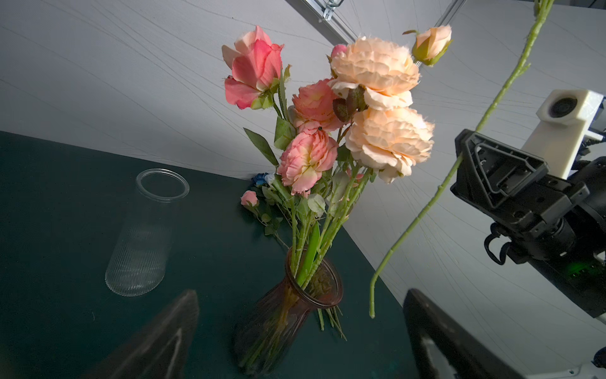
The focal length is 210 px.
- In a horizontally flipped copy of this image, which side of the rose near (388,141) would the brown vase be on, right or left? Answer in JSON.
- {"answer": "right"}
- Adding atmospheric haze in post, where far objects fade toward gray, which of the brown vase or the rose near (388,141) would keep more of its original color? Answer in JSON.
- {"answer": "the rose"}
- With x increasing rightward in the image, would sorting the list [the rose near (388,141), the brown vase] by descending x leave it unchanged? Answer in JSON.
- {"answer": "yes"}
